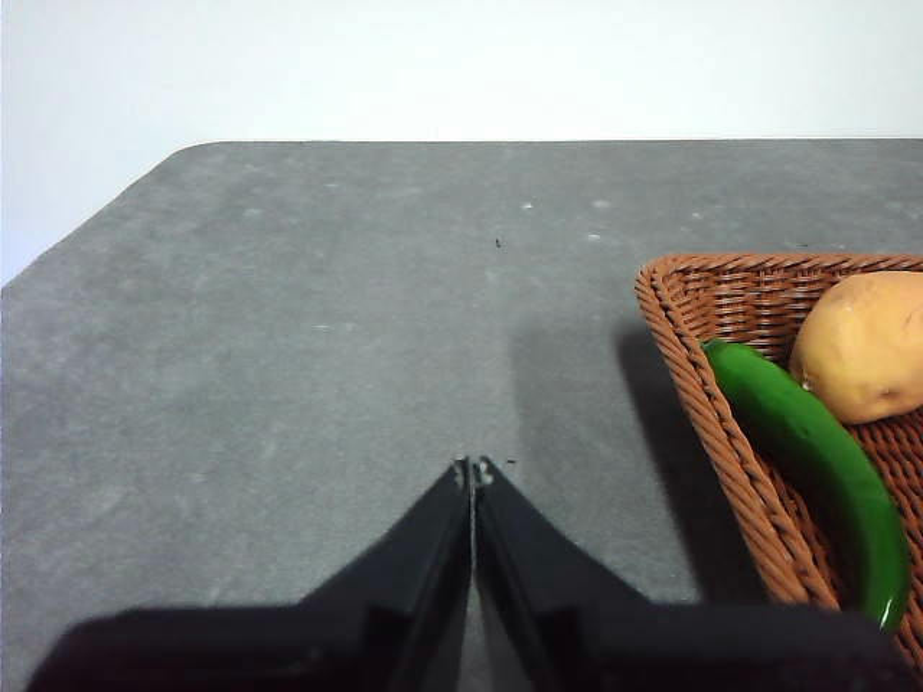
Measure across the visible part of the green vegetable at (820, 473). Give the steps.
Real size ≈ 2.9 cm
Endpoints: (797, 488), (860, 448)
Apparent size = √((860 - 797)² + (488 - 448)²) = 75 px
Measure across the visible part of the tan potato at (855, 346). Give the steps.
Real size ≈ 6.9 cm
Endpoints: (855, 276), (855, 423)
Apparent size = 423 - 276 = 147 px
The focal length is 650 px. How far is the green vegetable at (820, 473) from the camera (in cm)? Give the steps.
Depth = focal length · real size / apparent size = 650 · 2.9 / 75 = 25.1 cm
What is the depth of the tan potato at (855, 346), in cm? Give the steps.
Depth = focal length · real size / apparent size = 650 · 6.9 / 147 = 30.5 cm
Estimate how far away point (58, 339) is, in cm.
39.0
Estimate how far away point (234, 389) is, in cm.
35.0
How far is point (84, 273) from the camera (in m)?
0.46
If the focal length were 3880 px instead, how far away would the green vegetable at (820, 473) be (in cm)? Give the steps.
Depth = focal length · real size / apparent size = 3880 · 2.9 / 75 = 150.0 cm
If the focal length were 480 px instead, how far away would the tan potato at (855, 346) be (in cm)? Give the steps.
Depth = focal length · real size / apparent size = 480 · 6.9 / 147 = 22.5 cm
